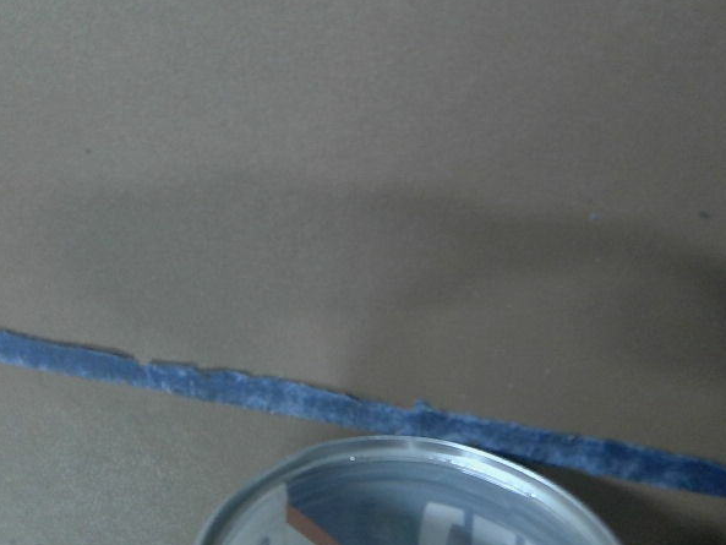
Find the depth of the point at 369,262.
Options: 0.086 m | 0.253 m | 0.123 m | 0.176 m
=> 0.123 m
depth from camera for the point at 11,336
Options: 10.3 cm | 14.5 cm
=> 14.5 cm
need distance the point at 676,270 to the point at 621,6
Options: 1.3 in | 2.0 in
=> 2.0 in
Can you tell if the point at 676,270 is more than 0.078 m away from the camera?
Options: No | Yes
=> Yes
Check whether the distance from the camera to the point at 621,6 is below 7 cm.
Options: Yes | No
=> No
